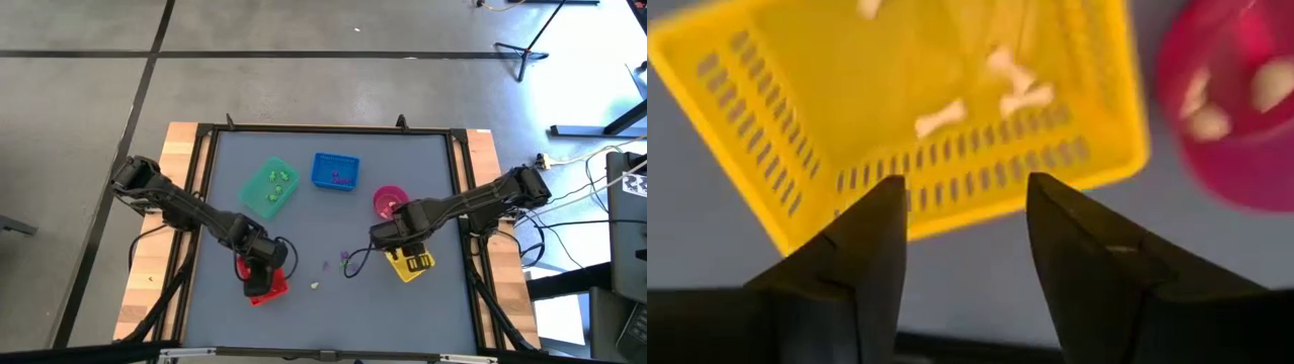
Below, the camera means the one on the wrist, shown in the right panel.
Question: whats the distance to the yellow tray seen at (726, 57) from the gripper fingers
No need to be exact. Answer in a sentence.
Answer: The gap is 12 cm.

